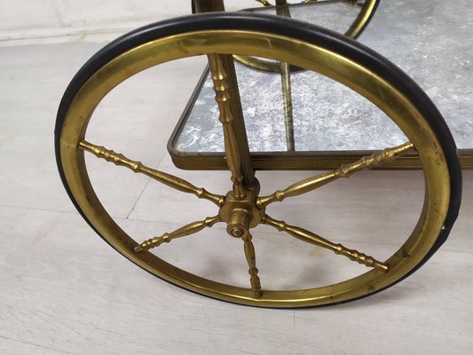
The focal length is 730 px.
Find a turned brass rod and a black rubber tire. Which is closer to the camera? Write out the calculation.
Turned brass rod: at (336, 174), depth ≈ 55.8 cm
Black rubber tire: at (282, 30), depth ≈ 46.1 cm
Comparison: 46.1 < 55.8
Closer to the camera: black rubber tire
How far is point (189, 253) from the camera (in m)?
0.791
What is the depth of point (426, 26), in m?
0.821
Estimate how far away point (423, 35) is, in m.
0.801
